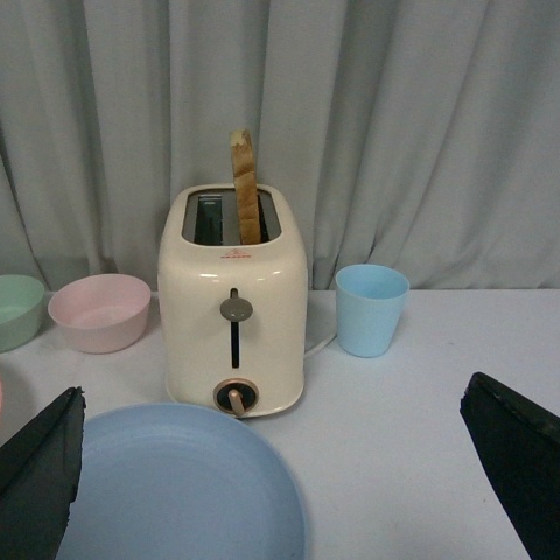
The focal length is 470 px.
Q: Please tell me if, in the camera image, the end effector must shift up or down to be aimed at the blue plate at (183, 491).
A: For pointing at the blue plate at (183, 491), the required shift in the wrist image is down.
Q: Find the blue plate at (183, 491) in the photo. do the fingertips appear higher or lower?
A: In the photo, the fingertips appear higher than the blue plate at (183, 491).
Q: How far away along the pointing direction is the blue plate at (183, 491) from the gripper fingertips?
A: The axial distance from the jaws to the blue plate at (183, 491) is 15.7 cm.
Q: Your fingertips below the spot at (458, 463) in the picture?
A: No.
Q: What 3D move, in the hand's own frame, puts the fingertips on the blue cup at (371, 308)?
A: Using the gripper's own axes, the move from the fingertips to the blue cup at (371, 308) is 14.5 cm right, 18.3 cm down and 31.5 cm forward.
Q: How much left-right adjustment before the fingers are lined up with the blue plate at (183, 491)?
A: The left/right gap between the gripper fingers and the blue plate at (183, 491) measures 3.5 cm left.
